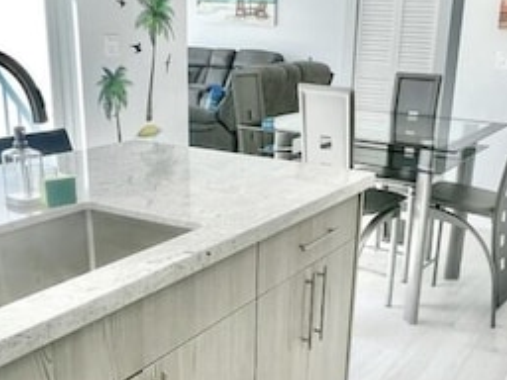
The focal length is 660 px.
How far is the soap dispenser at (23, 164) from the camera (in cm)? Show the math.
Endpoints: (18, 126), (27, 211)
True size ~ 22.9 cm
Size in the image = sqrt((27 - 18)**2 + (211 - 126)**2) = 85 px
Depth = focal length * true size / size in the image = 660 * 22.9 / 85 = 177.8 cm
